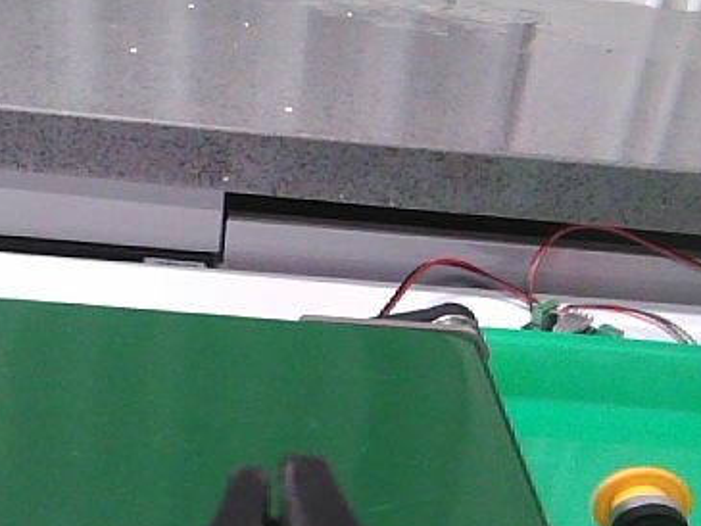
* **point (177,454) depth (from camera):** 30.2 cm
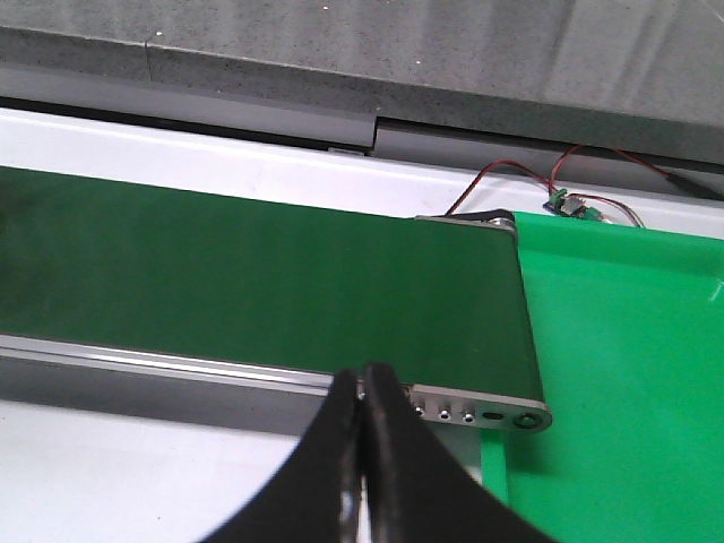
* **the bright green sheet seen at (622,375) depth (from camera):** 40.5 cm
